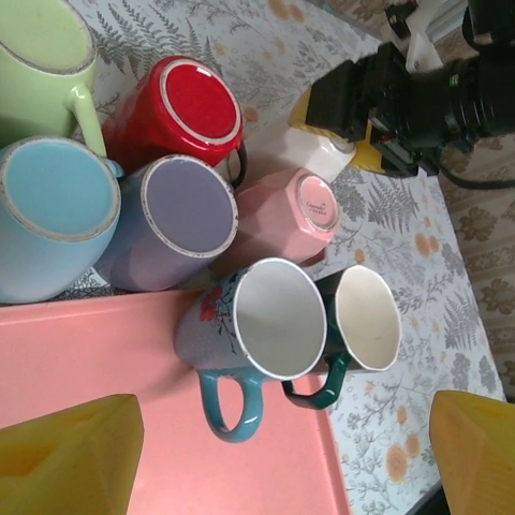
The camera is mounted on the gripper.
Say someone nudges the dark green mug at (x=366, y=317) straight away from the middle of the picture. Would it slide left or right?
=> right
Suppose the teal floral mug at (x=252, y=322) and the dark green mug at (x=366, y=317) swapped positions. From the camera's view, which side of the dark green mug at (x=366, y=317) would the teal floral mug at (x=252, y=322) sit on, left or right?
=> right
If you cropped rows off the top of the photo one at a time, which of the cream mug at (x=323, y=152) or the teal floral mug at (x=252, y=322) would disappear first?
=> the cream mug
